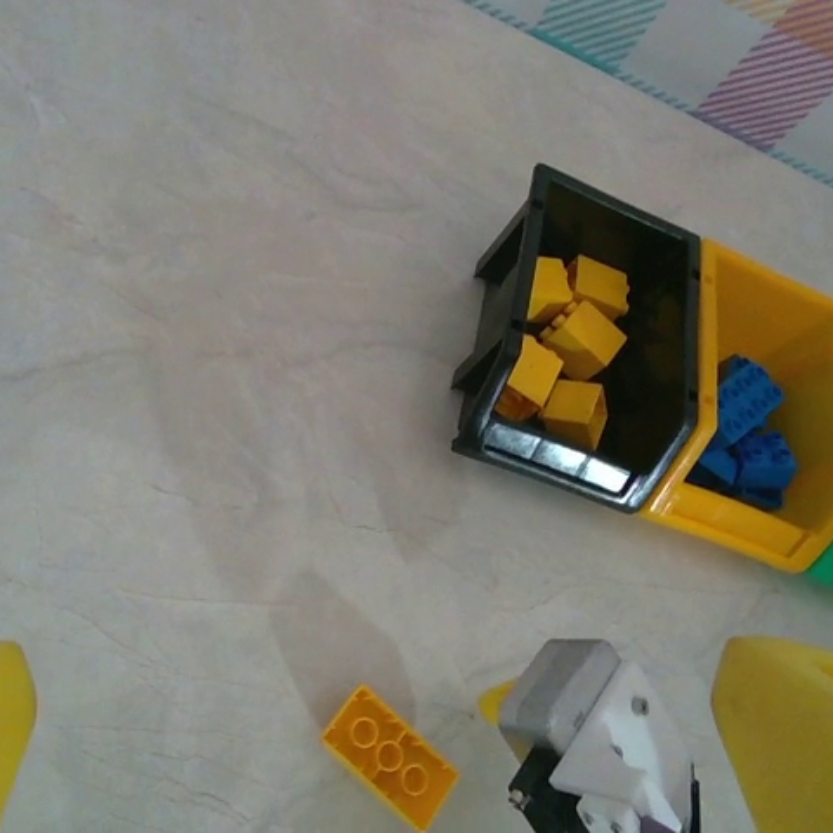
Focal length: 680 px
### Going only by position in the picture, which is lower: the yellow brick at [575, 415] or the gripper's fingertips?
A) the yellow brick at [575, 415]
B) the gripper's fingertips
B)

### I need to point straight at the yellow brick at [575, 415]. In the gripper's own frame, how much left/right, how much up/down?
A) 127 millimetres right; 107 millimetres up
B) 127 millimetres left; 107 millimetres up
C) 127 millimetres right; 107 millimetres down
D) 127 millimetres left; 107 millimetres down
C)

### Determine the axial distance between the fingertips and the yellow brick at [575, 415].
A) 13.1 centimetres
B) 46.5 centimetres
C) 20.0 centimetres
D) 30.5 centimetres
D)

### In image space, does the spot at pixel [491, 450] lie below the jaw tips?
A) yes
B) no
B)

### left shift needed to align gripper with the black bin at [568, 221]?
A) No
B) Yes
A)

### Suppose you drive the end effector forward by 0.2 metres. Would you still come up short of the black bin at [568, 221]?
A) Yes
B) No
A)

